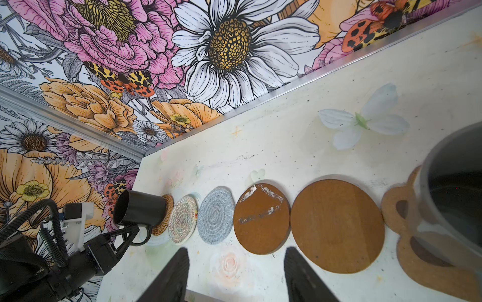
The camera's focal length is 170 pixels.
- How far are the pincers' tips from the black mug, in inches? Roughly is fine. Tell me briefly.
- Estimated at 16 inches.
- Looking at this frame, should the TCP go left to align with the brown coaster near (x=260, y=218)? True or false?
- false
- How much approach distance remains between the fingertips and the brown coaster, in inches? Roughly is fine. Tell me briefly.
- 6 inches ahead.
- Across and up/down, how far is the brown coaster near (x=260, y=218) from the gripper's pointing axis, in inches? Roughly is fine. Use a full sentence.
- The gripper should go 2 inches to the right and 5 inches down.
